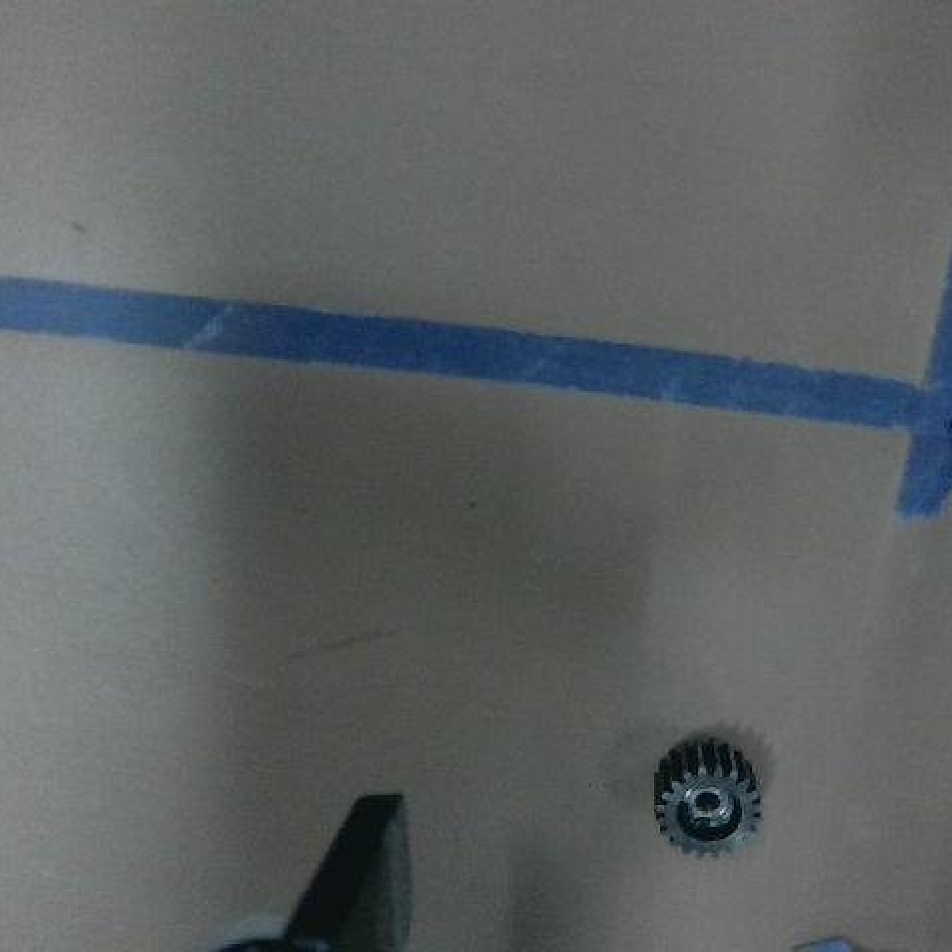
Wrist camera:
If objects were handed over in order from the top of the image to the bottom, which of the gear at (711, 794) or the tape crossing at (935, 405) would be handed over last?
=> the gear
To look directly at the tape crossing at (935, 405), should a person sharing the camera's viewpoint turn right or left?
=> right
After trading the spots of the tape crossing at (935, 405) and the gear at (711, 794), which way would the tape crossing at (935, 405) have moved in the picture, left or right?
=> left
